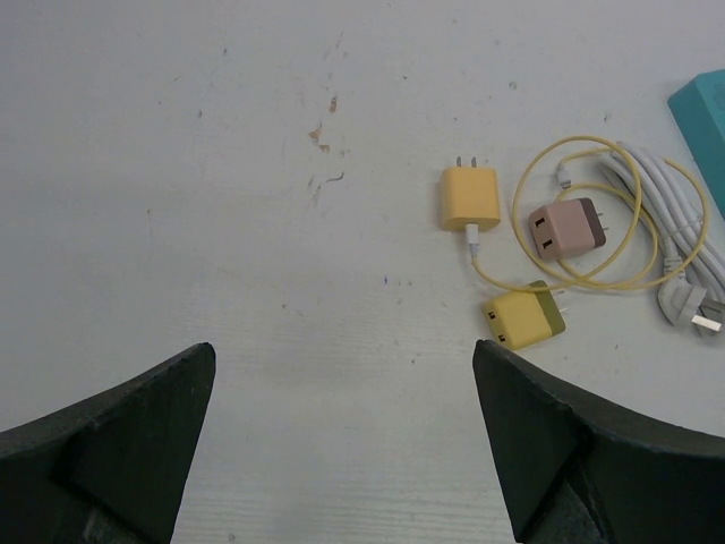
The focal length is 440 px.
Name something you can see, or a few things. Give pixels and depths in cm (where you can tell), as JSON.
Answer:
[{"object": "orange charger", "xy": [470, 200], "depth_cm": 33.0}, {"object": "brown-pink charger", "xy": [569, 228], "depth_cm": 33.0}, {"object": "white cable", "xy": [668, 244]}, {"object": "yellow charger", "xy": [525, 315], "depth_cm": 31.2}]

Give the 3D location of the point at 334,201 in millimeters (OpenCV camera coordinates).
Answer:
(-27, -58, 346)

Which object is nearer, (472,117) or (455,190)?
(455,190)

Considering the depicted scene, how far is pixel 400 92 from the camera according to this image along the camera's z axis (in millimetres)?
377

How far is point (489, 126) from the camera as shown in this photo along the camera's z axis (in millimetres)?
379

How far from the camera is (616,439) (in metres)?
0.07

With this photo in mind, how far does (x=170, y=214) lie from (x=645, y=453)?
334 millimetres

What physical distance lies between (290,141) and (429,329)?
185 millimetres

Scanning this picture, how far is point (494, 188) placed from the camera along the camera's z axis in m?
0.34

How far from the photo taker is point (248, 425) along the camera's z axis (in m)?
0.30

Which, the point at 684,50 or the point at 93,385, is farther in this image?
the point at 684,50

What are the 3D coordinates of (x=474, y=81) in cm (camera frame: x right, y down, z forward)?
(9.2, -17.2, 38.8)

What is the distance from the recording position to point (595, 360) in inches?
13.27

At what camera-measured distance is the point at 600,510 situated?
7.2 centimetres

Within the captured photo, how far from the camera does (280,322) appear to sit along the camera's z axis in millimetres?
318

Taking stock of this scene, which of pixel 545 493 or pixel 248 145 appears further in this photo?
pixel 248 145

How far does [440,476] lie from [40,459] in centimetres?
27.9
